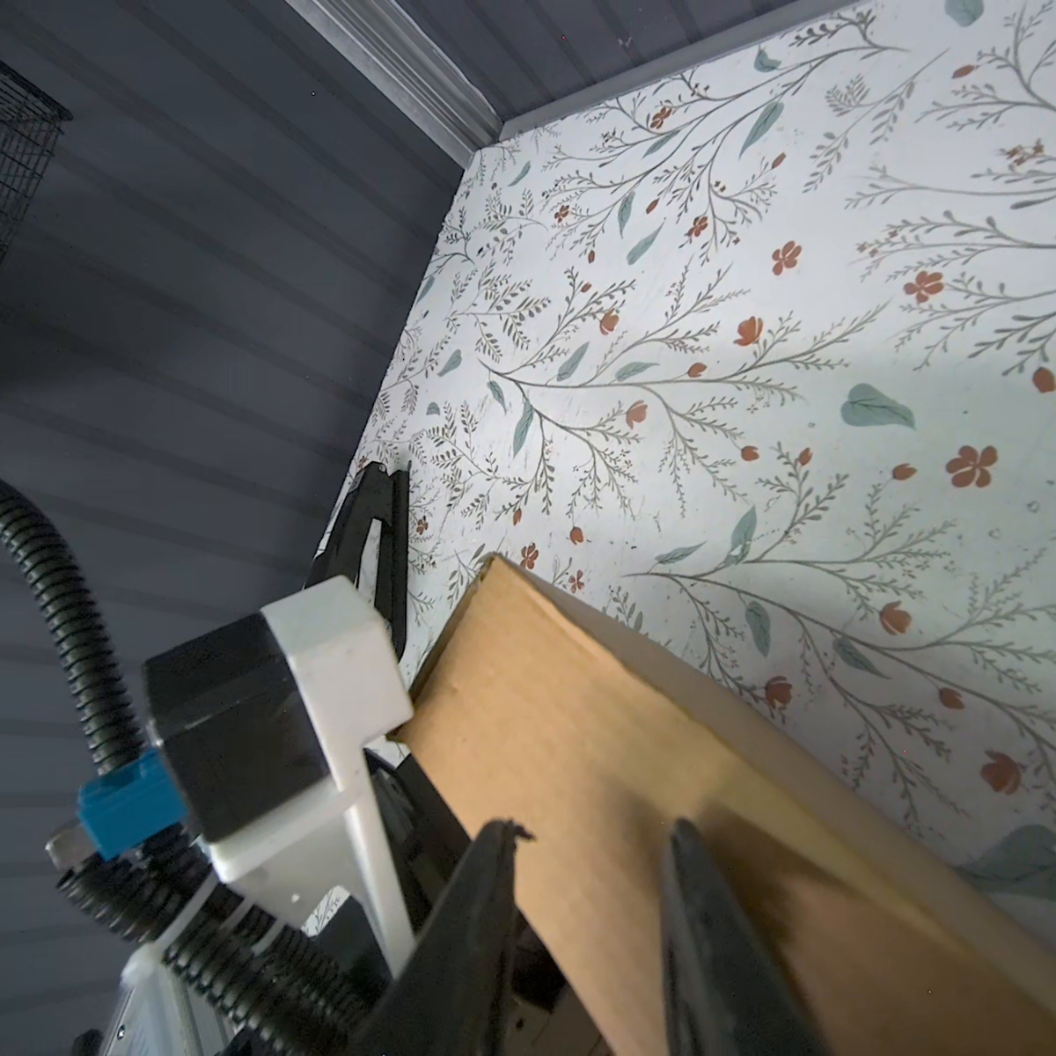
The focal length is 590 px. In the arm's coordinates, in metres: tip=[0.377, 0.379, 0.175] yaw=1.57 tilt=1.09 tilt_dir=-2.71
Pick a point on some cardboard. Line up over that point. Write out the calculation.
Cardboard: pixel (569, 731)
Going straight down, the gripper lands at: (607, 852)
Error right in the image: about -0.008 m
Error up in the image: about 0.019 m
Image right, in the arm's axes = (cos(yaw), sin(yaw)) = (cos(1.57), sin(1.57)) = (0.001, 1.000)
Image up, in the arm's axes = (-sin(yaw), cos(yaw)) = (-1.000, 0.001)
Move = error right * image right + error up * image up = -0.008 * (0.001, 1.000) + 0.019 * (-1.000, 0.001) = (-0.019, -0.008) m
Target = tip + move = (0.377, 0.379) + (-0.019, -0.008) = (0.358, 0.371) m
Distance to move = sqrt((-0.019)^2 + (-0.008)^2) = 0.021 m
Already lined up (within 0.02 m)? 0.021 >= 0.02, so no
